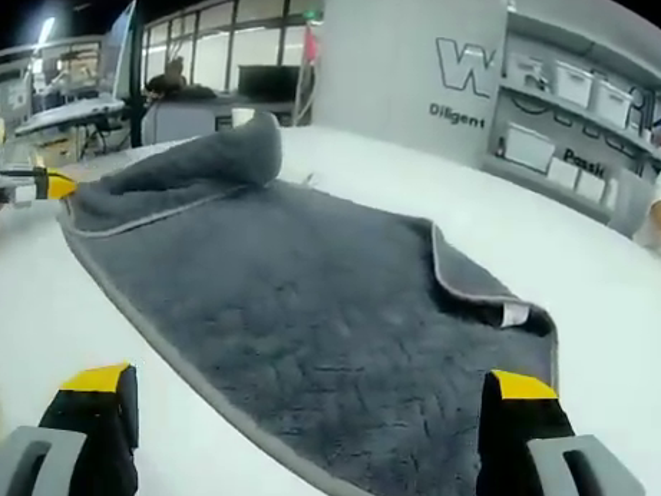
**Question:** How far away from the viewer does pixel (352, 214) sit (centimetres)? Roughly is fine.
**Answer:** Approximately 40 centimetres.

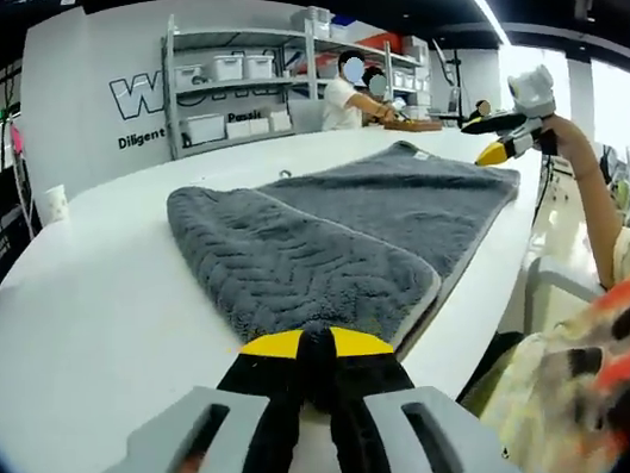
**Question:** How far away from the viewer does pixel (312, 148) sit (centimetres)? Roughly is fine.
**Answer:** Approximately 78 centimetres.

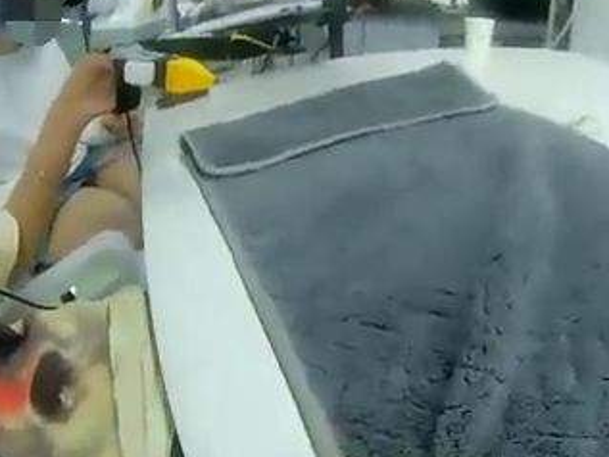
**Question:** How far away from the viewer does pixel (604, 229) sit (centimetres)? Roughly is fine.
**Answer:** Approximately 18 centimetres.

